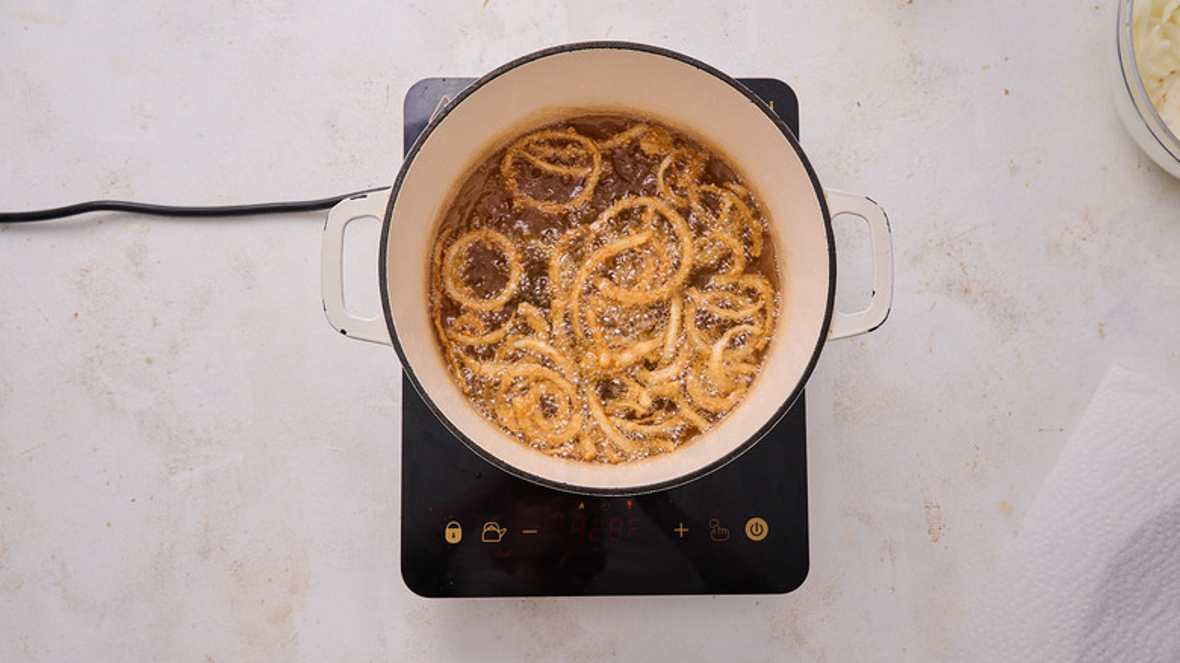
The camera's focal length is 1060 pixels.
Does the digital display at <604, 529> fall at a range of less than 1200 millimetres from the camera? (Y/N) Y
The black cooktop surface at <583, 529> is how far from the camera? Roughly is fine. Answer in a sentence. Judging by eye, the black cooktop surface at <583, 529> is 707 millimetres from the camera.
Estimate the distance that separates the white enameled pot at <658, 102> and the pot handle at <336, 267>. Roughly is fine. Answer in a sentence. Going straight from the white enameled pot at <658, 102> to the pot handle at <336, 267> covers 225 millimetres.
